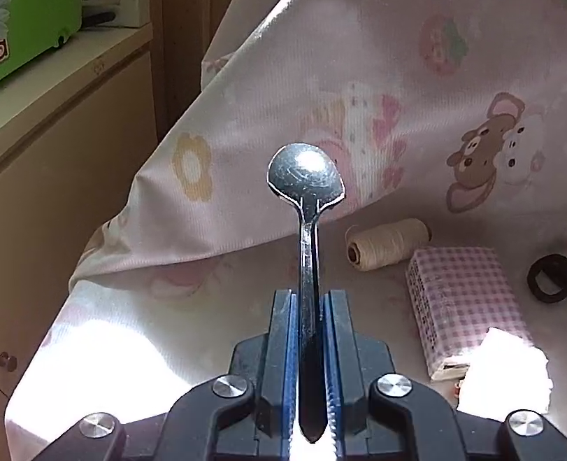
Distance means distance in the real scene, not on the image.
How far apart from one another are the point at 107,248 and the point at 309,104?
0.143m

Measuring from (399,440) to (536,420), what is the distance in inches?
1.07

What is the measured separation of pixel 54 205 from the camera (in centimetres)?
41.8

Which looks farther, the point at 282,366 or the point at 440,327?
the point at 440,327

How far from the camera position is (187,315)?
224 mm

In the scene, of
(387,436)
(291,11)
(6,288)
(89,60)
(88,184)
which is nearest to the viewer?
(387,436)

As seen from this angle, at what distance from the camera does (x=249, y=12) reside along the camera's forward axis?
307 mm

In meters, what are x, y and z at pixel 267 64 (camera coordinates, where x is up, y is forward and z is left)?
(0.083, 0.205, 0.009)

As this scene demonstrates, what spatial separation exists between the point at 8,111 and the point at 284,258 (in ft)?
0.958

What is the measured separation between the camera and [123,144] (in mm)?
536

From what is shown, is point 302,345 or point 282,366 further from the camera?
point 302,345

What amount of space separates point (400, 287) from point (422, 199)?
59mm

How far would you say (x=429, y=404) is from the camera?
76mm

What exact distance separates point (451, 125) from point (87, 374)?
22.9 cm

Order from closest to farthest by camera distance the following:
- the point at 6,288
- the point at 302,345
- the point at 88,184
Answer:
the point at 302,345, the point at 6,288, the point at 88,184

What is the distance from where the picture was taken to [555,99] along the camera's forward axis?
0.673 ft

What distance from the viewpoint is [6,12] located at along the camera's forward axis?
0.317 m

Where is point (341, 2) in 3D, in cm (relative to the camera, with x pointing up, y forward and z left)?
(11.2, 19.0, -2.8)

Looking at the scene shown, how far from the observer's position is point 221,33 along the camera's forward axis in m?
0.315

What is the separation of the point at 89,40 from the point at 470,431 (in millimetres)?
545

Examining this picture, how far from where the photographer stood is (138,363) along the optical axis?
0.200m

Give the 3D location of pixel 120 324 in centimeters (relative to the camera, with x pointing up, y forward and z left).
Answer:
(-5.1, 21.4, 8.7)

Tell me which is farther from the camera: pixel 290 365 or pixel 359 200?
pixel 359 200
